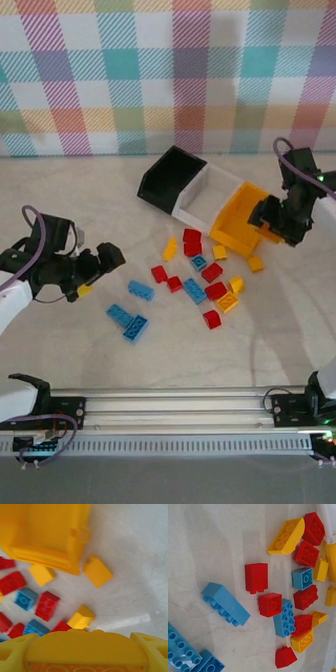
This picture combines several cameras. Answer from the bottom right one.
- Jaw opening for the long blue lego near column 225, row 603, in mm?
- 27 millimeters.
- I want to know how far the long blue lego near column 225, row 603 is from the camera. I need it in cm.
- 21.0 centimeters.
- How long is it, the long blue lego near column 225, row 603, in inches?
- 2.8 inches.
